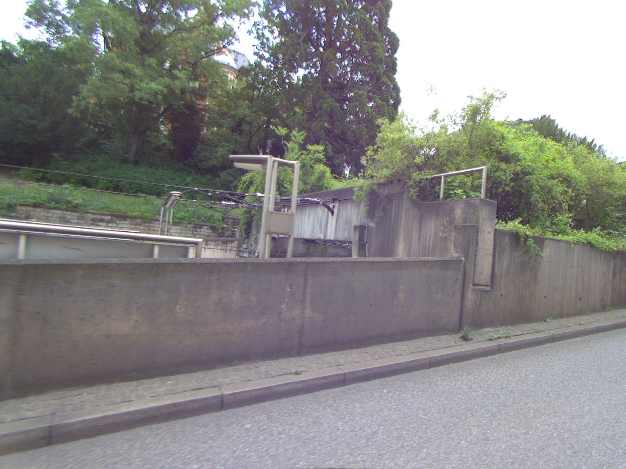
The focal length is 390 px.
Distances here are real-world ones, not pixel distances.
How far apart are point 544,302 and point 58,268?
684cm

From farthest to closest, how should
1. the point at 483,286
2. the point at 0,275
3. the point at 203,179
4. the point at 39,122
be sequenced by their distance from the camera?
the point at 203,179 → the point at 39,122 → the point at 483,286 → the point at 0,275

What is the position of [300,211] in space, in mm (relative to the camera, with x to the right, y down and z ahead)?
(-341, -634, 11046)

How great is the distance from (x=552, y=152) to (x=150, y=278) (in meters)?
9.51

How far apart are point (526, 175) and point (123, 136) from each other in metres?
28.4

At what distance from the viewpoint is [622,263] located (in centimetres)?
760

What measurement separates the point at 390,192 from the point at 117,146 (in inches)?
1047

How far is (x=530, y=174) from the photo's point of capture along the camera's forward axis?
7158 mm

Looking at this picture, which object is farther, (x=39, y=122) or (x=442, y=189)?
(x=39, y=122)

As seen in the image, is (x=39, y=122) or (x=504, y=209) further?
(x=39, y=122)

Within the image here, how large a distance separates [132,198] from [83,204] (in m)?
2.24

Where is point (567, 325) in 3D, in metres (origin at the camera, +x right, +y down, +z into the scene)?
(4.12, 1.41, 5.97)

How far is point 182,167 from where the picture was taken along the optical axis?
30721 mm

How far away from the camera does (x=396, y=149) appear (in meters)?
7.04

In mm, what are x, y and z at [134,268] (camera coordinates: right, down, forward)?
(-1585, 294, 3552)

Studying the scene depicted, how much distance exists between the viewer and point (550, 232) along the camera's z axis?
7497mm

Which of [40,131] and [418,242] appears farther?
[40,131]

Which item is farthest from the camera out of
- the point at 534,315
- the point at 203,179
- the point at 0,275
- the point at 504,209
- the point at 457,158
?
the point at 203,179

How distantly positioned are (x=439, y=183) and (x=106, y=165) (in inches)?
1021

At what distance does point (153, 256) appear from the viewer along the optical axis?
3.80 meters

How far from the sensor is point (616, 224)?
898 centimetres

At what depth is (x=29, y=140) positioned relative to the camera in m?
26.5

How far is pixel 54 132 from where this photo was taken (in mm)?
24218
